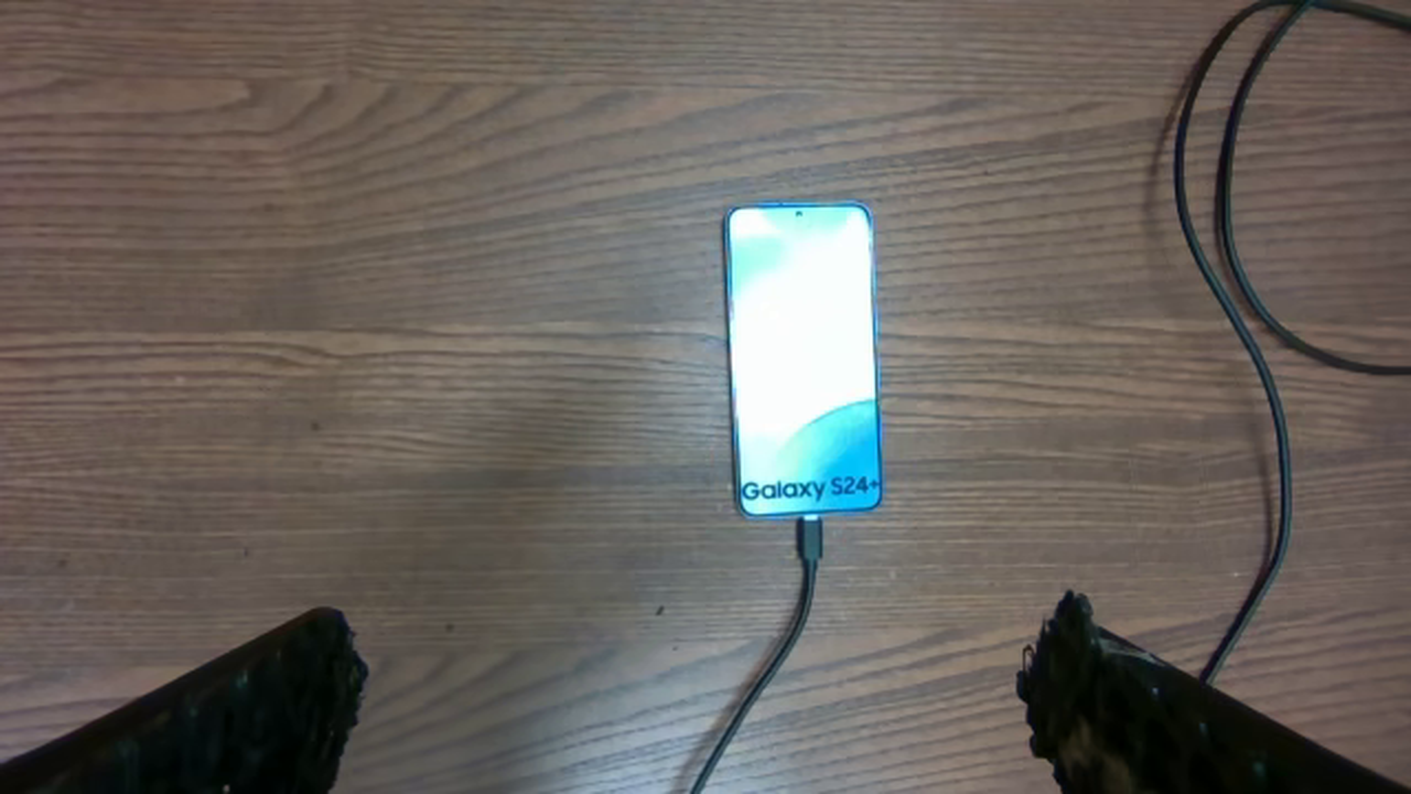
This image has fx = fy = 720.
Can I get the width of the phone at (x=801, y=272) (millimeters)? 75 mm
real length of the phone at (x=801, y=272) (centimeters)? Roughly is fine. 16 cm
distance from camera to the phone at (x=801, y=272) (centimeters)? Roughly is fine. 36 cm
